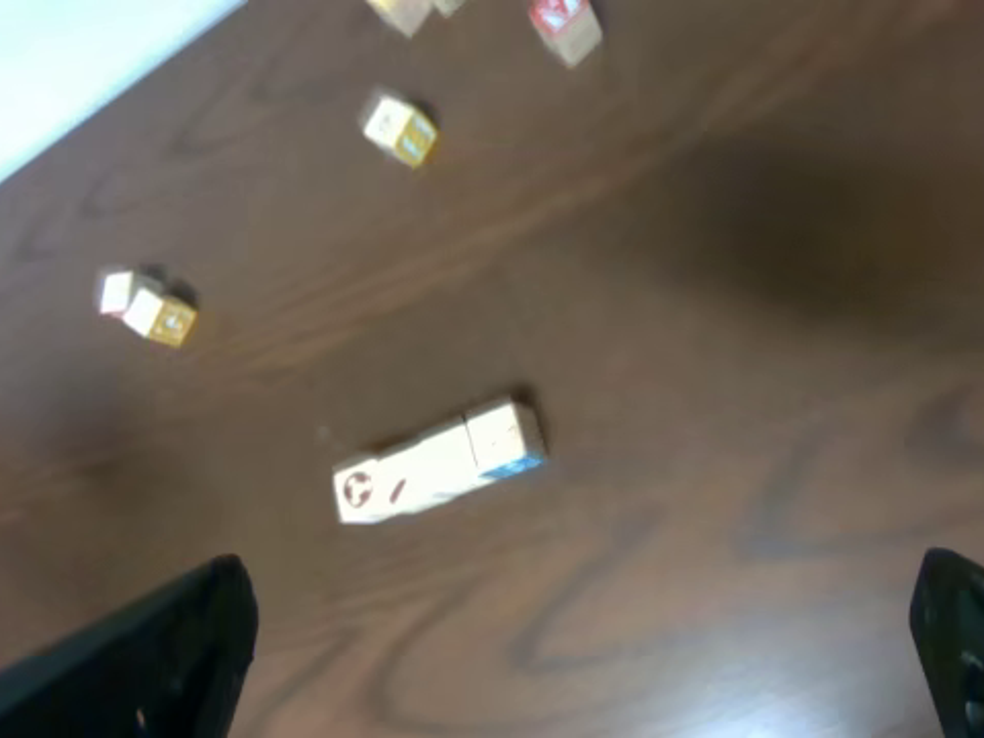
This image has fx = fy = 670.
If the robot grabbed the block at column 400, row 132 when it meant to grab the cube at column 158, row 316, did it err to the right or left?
right
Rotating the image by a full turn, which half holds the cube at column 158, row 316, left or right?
left
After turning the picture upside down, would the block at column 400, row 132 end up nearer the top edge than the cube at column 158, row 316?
no
